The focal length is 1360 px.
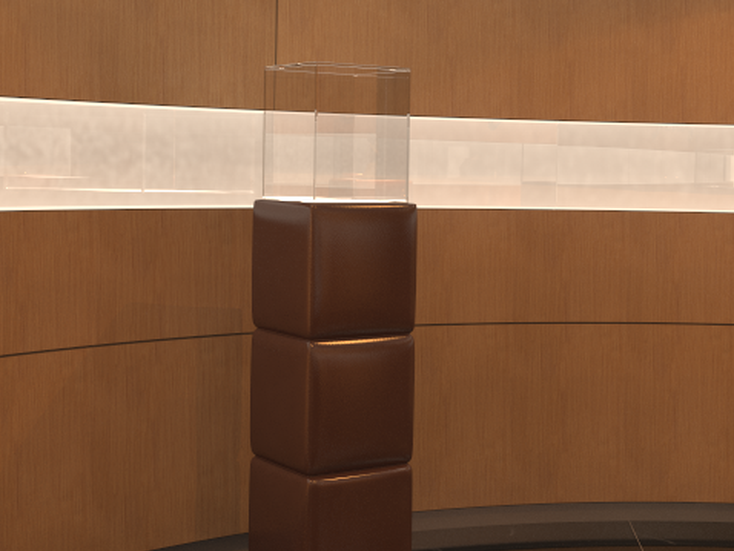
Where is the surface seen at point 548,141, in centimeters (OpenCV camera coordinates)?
(82, -60, 609)

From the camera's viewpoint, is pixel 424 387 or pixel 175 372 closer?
pixel 175 372

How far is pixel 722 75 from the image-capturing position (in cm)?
606

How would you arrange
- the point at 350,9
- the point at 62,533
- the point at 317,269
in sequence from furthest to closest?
the point at 350,9
the point at 62,533
the point at 317,269

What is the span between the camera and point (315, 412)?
490 centimetres

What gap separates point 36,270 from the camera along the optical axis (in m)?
5.08

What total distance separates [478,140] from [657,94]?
0.86 meters

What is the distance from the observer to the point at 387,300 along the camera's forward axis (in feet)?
16.5

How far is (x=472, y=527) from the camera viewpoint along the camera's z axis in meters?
6.22

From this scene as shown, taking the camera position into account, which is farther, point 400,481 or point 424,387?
point 424,387

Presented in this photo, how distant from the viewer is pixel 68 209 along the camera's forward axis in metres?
5.17

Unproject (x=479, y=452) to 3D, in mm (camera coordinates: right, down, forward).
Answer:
(511, 794, 6151)

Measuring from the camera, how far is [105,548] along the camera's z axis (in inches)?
212

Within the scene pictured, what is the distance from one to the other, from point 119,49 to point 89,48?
0.12m

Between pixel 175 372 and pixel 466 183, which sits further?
pixel 466 183

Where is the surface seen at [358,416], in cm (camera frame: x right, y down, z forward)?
(-3, 51, 499)

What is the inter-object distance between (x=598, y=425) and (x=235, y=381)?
1.70 metres

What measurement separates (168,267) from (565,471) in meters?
2.07

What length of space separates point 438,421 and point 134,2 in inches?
87.7

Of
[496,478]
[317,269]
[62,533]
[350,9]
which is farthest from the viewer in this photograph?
[496,478]

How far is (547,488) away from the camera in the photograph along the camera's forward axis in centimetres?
622

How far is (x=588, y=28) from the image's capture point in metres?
6.05

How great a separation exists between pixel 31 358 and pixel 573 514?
260cm
